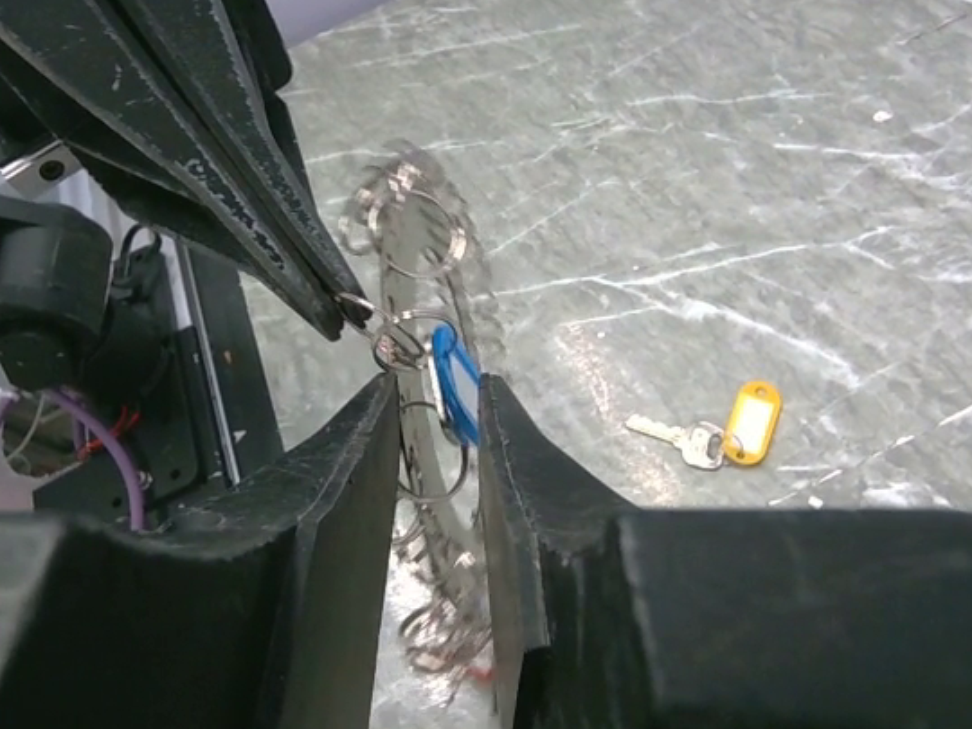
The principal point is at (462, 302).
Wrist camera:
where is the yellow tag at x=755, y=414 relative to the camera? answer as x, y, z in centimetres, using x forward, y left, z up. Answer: (37.4, -15.6, -6.0)
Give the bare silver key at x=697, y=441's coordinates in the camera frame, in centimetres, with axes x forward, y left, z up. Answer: (37.7, -12.6, -7.5)
